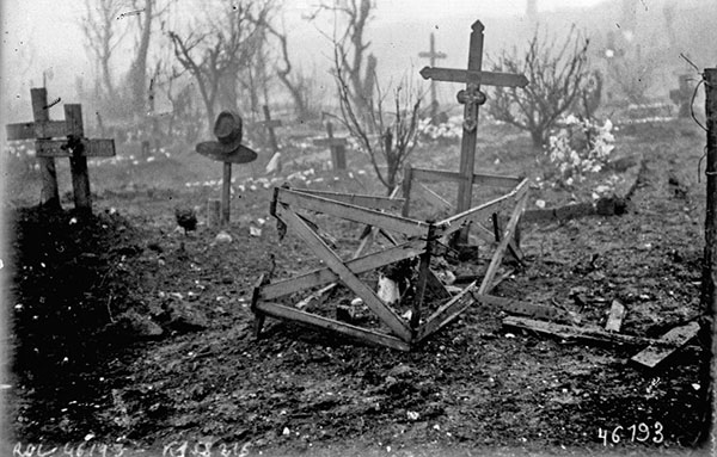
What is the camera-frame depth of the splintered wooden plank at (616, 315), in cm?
510.2
